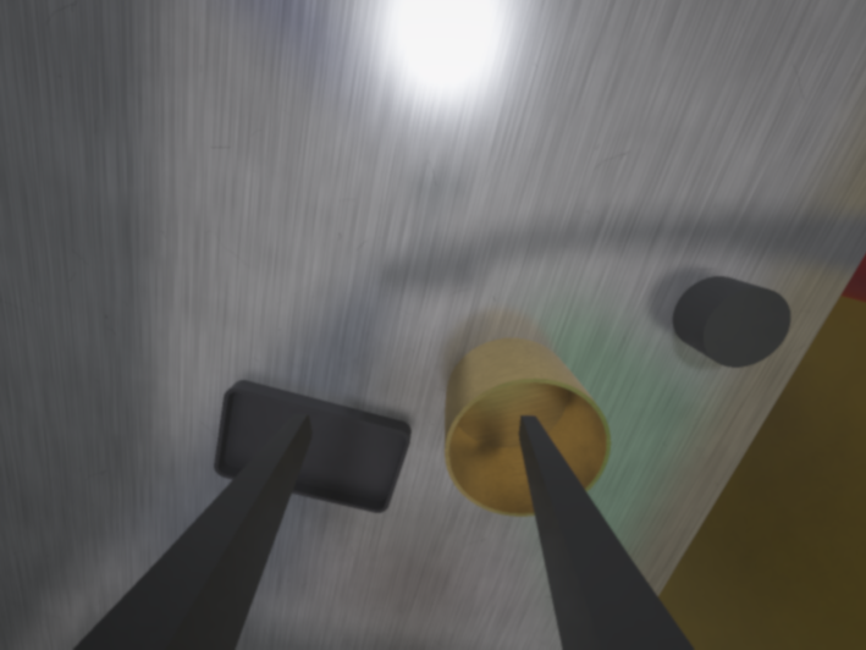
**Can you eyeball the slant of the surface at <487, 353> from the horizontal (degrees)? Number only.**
87

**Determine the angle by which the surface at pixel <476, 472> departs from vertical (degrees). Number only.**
1

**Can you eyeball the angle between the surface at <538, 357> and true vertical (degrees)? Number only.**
2

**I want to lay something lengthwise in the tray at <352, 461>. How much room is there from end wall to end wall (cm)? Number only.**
12.1

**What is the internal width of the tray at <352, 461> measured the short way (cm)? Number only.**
6.9

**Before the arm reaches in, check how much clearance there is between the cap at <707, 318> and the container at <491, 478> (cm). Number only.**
7.1

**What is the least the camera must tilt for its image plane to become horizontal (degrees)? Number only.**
20

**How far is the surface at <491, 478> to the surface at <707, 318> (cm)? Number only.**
15.8

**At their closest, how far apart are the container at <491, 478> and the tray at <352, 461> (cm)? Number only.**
2.9

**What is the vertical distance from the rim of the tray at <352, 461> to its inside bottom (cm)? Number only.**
0.8

